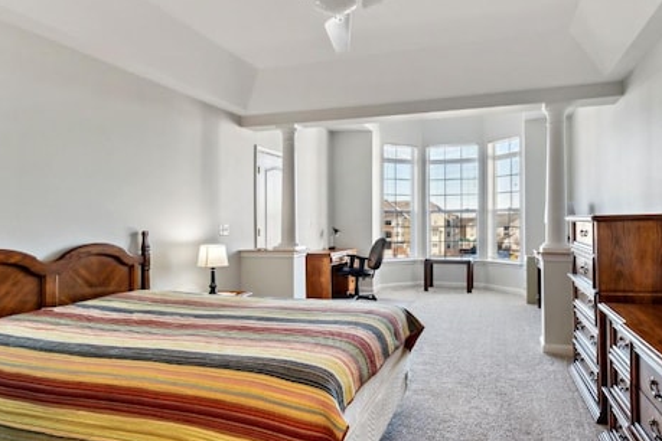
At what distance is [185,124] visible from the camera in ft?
15.3

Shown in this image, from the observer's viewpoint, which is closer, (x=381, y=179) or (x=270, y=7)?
(x=270, y=7)

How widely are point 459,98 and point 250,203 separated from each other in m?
2.67

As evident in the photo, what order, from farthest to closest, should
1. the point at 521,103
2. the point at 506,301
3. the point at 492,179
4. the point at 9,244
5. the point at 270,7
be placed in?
the point at 492,179, the point at 506,301, the point at 521,103, the point at 270,7, the point at 9,244

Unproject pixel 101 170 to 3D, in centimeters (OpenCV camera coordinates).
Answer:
(-175, -38, 367)

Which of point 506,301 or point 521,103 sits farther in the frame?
point 506,301

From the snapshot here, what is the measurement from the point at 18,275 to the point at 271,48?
2.78 meters

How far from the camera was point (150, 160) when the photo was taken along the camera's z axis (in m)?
4.20

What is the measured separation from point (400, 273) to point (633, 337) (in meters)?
6.67

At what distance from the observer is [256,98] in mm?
5280

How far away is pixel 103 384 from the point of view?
1856 millimetres

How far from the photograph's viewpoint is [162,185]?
435cm

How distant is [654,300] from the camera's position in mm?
2933

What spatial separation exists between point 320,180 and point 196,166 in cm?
360

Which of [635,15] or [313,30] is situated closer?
[635,15]

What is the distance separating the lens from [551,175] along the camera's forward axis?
4795 mm

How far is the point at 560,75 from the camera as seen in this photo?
14.4 ft

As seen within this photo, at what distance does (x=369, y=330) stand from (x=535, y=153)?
243 inches

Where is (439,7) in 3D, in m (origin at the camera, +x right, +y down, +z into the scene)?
(0.79, -1.56, 3.56)

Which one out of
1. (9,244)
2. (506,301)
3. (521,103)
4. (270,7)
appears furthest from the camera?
(506,301)

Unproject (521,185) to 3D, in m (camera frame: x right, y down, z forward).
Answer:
(3.03, -0.58, 7.99)

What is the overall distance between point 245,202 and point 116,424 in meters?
4.13

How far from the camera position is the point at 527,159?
7.82 meters
